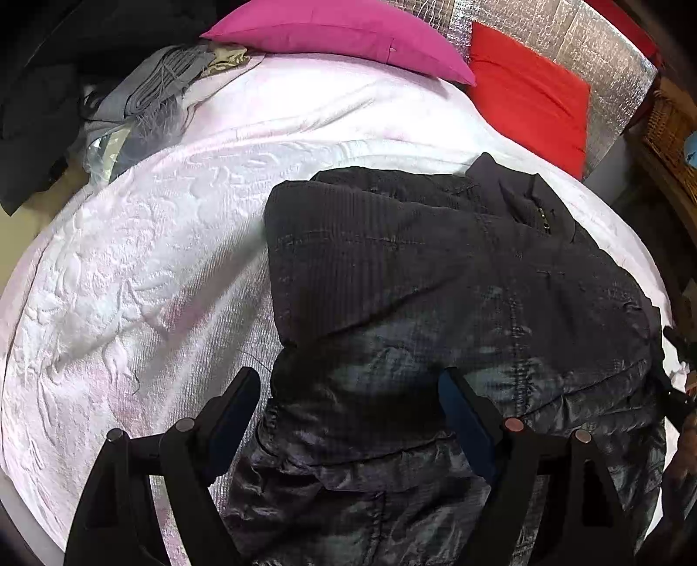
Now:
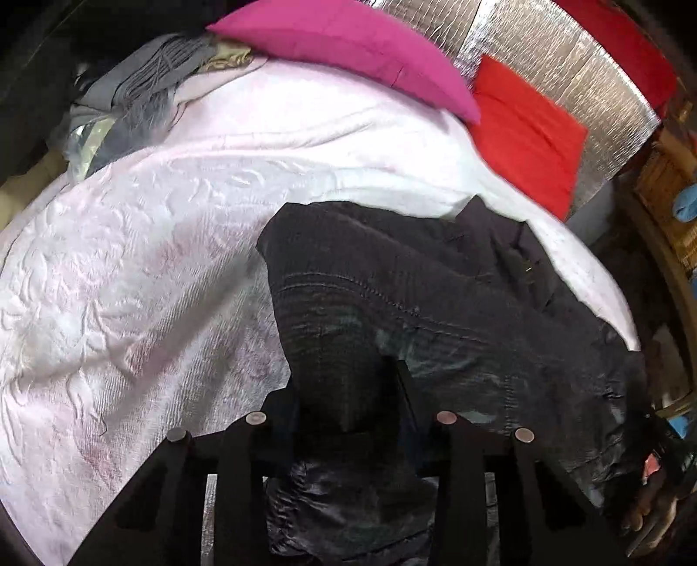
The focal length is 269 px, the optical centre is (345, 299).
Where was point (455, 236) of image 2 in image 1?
[465, 187]
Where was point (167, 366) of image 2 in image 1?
[198, 322]
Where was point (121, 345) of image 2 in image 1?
[155, 311]
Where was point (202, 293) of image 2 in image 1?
[228, 254]
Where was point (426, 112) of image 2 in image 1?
[424, 82]
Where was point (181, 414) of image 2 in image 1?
[210, 360]
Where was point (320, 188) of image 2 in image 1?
[332, 159]
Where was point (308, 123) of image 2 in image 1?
[313, 106]
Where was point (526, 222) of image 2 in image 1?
[538, 174]
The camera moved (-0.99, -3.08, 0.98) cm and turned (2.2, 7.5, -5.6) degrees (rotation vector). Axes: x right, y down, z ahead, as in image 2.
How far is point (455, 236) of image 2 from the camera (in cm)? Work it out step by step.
Match in image 1: (465, 187)
Lens distortion: too large to triangulate
Estimated depth ~ 25.7 cm
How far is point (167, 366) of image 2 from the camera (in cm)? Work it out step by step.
Match in image 1: (198, 322)
Lens distortion: too large to triangulate
Estimated depth ~ 13.1 cm
